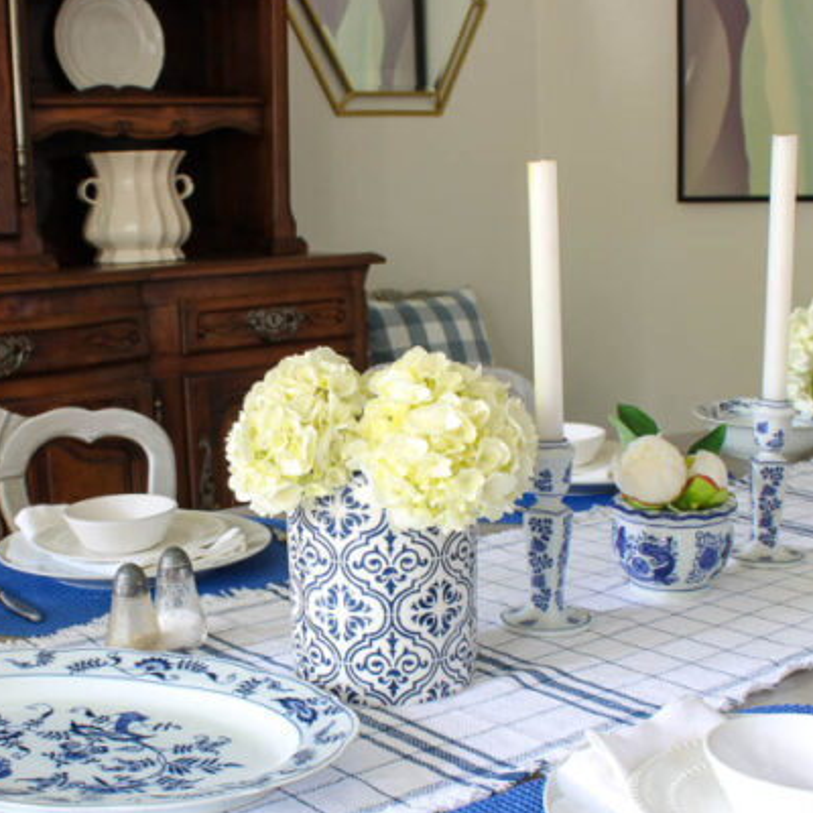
Tell me if the white taper candle at (545, 301) would slide into a 0.18 ft opening without touching the sides.
Answer: Yes
